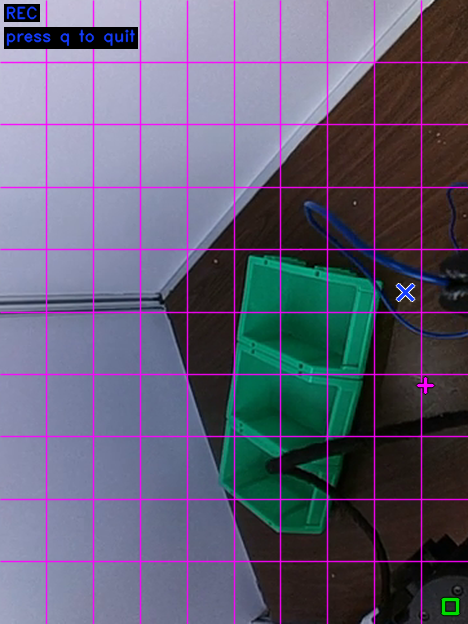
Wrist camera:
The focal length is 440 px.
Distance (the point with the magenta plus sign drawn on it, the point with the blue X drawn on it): 112 mm
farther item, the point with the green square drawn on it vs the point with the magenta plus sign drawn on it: The point with the magenta plus sign drawn on it
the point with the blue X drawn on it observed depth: 491 mm
